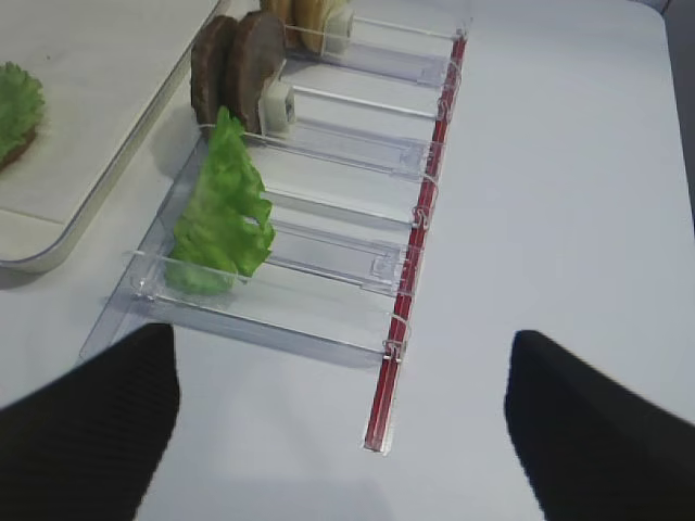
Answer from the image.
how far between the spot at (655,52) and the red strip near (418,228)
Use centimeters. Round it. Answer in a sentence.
The vector from the spot at (655,52) to the red strip near (418,228) has a length of 33 centimeters.
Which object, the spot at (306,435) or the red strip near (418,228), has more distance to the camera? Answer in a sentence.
Between the spot at (306,435) and the red strip near (418,228), the greater distance from the camera belongs to the red strip near (418,228).
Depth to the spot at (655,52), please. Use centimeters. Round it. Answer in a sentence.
In this image, the depth of the spot at (655,52) is roughly 52 centimeters.
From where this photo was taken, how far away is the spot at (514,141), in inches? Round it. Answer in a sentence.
In camera coordinates, the spot at (514,141) has a depth of 17 inches.
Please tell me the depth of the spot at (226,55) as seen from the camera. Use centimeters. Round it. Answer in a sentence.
From where the picture was taken, the spot at (226,55) is about 36 centimeters away.
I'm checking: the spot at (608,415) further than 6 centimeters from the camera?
yep
